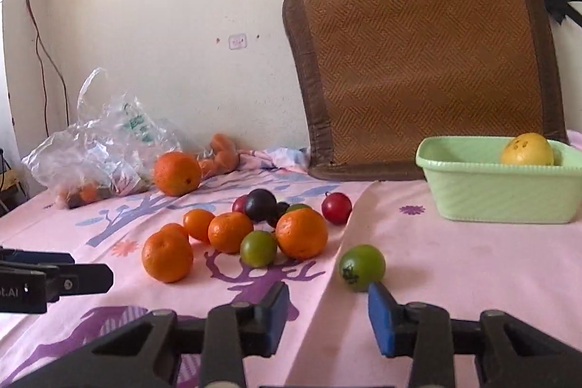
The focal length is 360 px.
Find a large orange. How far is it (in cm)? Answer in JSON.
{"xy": [301, 230], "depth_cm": 25.2}
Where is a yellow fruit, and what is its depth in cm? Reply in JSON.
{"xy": [530, 148], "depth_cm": 32.8}
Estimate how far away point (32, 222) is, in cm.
42.0
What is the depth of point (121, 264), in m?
0.279
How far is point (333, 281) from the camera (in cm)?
21.8
